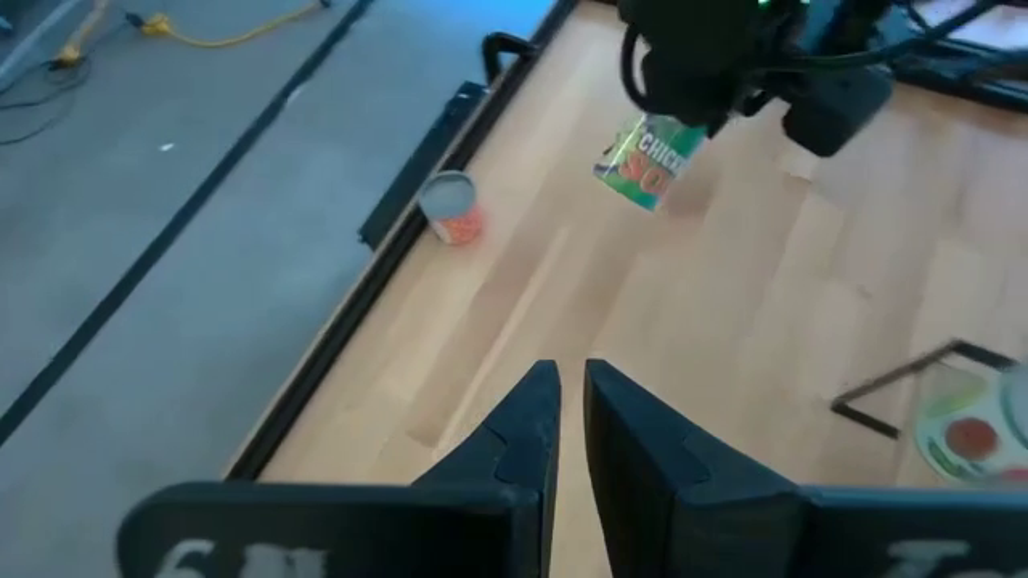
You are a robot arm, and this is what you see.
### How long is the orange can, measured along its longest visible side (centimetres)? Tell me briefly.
Roughly 8.7 centimetres at its longest.

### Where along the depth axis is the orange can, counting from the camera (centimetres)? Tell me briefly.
Roughly 57.4 centimetres from the viewpoint.

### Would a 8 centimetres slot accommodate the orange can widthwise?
yep

